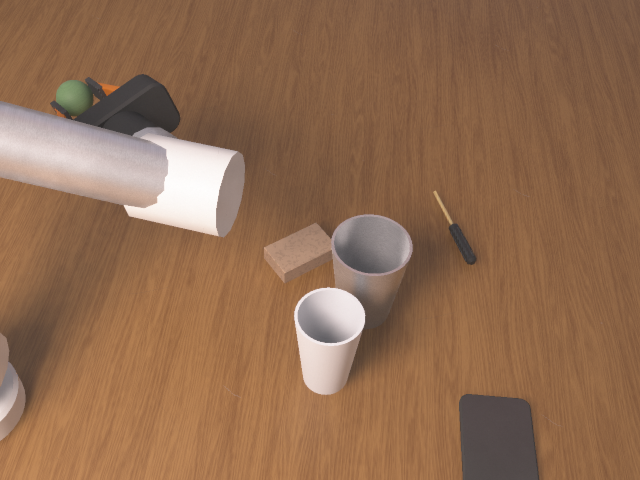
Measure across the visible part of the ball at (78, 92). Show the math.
Physical span ~ 3.5 cm
Opposite edges: (64, 107), (86, 85)
Span in the image = sqrt((86 - 64)**2 + (107 - 85)**2) = 31 px
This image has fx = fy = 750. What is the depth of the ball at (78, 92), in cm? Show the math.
Depth = focal length * physical span / span in the image = 750 * 3.5 / 31 = 84.7 cm
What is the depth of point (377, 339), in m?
0.839
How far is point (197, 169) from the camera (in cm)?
62.7
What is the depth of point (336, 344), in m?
0.703
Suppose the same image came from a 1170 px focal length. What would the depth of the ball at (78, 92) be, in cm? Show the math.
Depth = focal length * physical span / span in the image = 1170 * 3.5 / 31 = 132.1 cm
